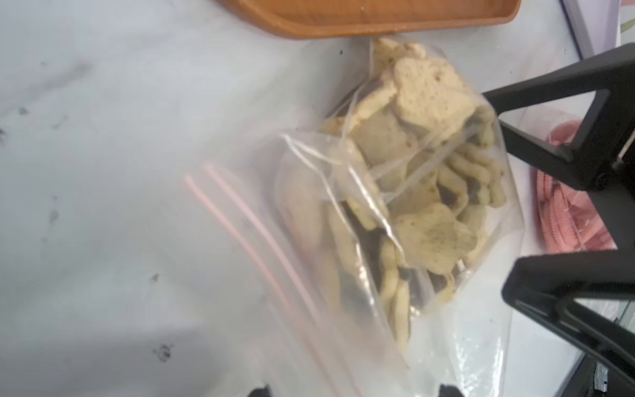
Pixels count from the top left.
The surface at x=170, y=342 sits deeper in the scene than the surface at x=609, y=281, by 22 millimetres.
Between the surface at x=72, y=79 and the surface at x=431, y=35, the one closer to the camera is the surface at x=72, y=79.
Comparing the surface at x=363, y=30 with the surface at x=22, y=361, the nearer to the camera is the surface at x=22, y=361.
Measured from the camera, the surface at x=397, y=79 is 111 millimetres away.
